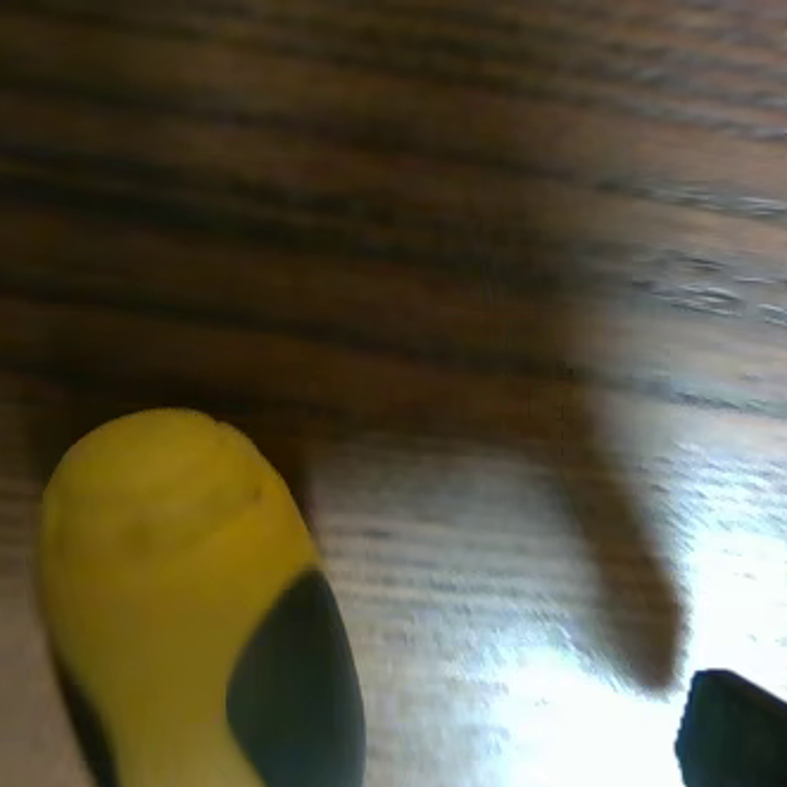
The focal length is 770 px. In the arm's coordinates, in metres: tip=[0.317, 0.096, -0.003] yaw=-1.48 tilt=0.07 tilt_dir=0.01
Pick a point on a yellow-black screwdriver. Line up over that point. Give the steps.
Yellow-black screwdriver: pixel (203, 662)
Where the gripper would land: (319, 708)
Error right in the image ≈ -0.011 m
Error up in the image ≈ 0.024 m
Image right, in the arm's axes = (cos(yaw), sin(yaw)) = (cos(-1.48), sin(-1.48)) = (0.091, -0.996)
Image up, in the arm's axes = (-sin(yaw), cos(yaw)) = (0.996, 0.091)
Move = error right × image right + error up × image up = -0.011 × (0.091, -0.996) + 0.024 × (0.996, 0.091) = (0.023, 0.013) m
Goal = tip + move = (0.317, 0.096) + (0.023, 0.013) = (0.340, 0.109) m
Length of the move = √(0.023² + 0.013²) = 0.026 m
Already lined up (within 0.02 m)? 0.026 ≥ 0.02, so no
